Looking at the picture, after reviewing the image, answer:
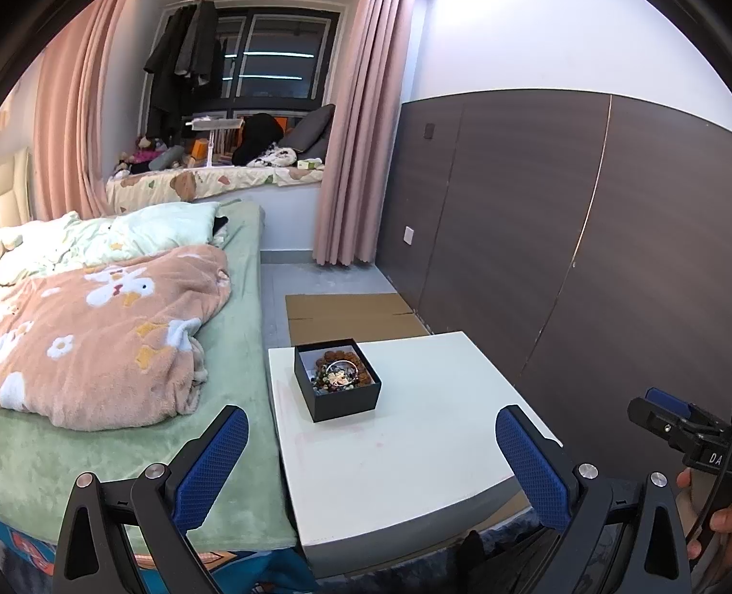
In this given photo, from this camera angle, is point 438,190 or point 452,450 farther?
point 438,190

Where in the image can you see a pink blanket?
(94, 333)

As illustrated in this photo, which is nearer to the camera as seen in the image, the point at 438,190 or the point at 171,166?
the point at 438,190

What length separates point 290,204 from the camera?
1806mm

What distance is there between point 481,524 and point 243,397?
2.408 ft

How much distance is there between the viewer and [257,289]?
756mm

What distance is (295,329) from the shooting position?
4.407ft

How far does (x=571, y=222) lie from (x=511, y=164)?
1.128 ft

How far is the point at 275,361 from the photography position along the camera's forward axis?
502 millimetres

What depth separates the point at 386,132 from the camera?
162.3 centimetres

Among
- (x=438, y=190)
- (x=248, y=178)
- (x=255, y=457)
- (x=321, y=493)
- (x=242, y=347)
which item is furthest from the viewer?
(x=248, y=178)

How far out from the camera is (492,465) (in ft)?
1.175

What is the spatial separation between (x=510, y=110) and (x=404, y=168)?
87.3cm

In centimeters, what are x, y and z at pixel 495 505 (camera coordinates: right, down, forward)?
(25.4, 40.0, 42.9)

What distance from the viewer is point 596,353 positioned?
614 millimetres

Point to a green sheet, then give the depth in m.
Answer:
(243,324), 0.592 m

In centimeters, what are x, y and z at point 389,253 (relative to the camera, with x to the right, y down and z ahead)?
(15.2, -28.2, 192.0)

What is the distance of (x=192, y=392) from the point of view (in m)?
0.389

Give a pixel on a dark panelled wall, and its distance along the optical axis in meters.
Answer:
(536, 237), 0.830 meters

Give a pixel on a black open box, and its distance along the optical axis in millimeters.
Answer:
(338,379), 444 millimeters

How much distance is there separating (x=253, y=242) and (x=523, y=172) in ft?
3.298
